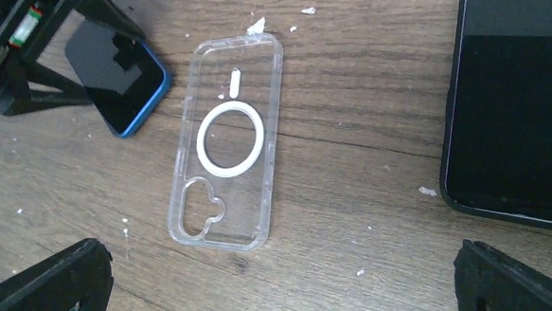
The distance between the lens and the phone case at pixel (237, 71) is 28 cm.
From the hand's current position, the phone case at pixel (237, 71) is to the left.
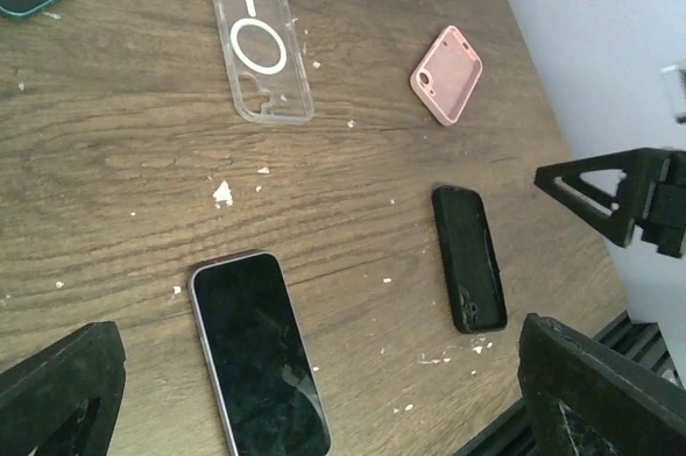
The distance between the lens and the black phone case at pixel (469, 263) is 48 cm.
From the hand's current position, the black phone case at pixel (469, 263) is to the right.
